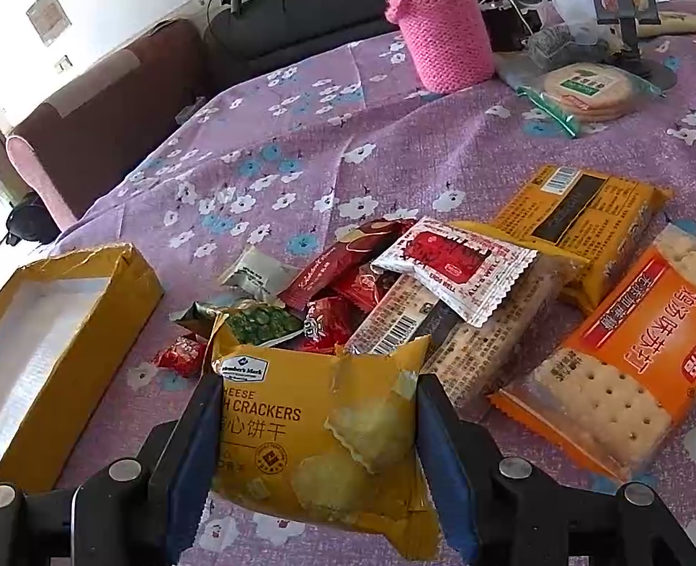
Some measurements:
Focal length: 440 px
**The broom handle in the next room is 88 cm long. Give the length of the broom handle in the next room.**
88 cm

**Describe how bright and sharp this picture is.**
The scene is brightly lit and fairly clear, though the picture is a little soft and washed out at the upper left.

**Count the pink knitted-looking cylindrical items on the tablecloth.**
One

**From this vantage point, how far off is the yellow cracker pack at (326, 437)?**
around 0.104 m

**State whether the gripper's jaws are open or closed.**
The jaws are partly open, with a yellow packet between them.

